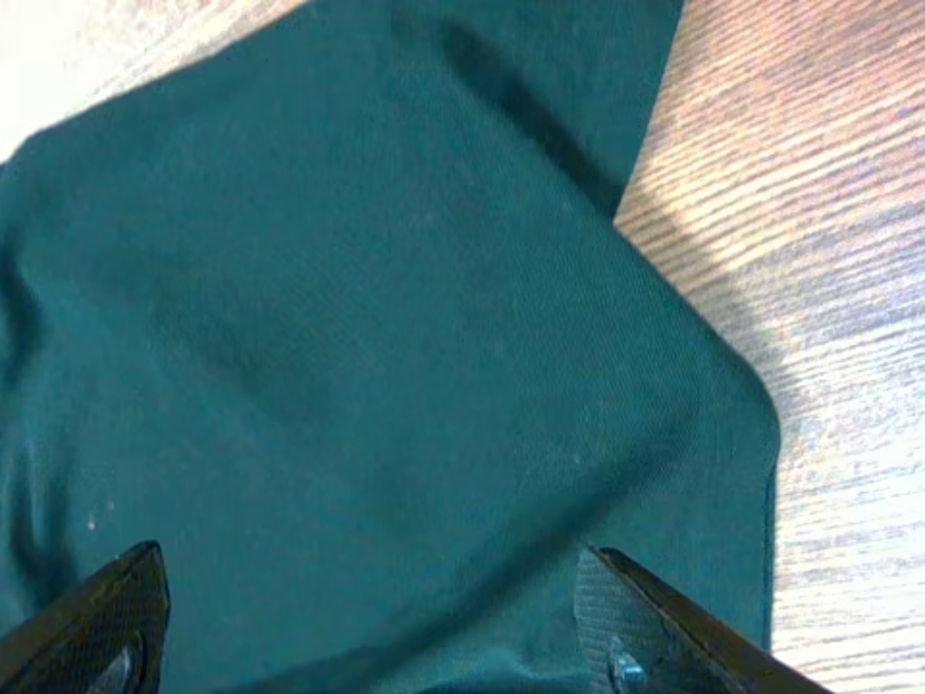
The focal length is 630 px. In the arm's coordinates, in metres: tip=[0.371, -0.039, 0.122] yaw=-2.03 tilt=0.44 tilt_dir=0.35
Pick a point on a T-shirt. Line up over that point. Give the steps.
T-shirt: at (278, 334)
Spot straight below the gripper: (510, 400)
Offset right in the picture ≈ -0.092 m
Offset up in the picture ≈ 0.019 m
Picture right, in the arm's axes = (cos(yaw), sin(yaw)) = (cos(-2.03), sin(-2.03)) = (-0.443, -0.896)
Picture up, in the arm's axes = (-sin(yaw), cos(yaw)) = (0.896, -0.443)
Move = offset right * picture right + offset up * picture up = -0.092 * (-0.443, -0.896) + 0.019 * (0.896, -0.443) = (0.058, 0.074) m
New position = tip + move = (0.371, -0.039) + (0.058, 0.074) = (0.429, 0.035) m
Length of the move = sqrt(0.058^2 + 0.074^2) = 0.094 m
Lined up to begin with (within 0.02 m)? 0.094 >= 0.02, so no
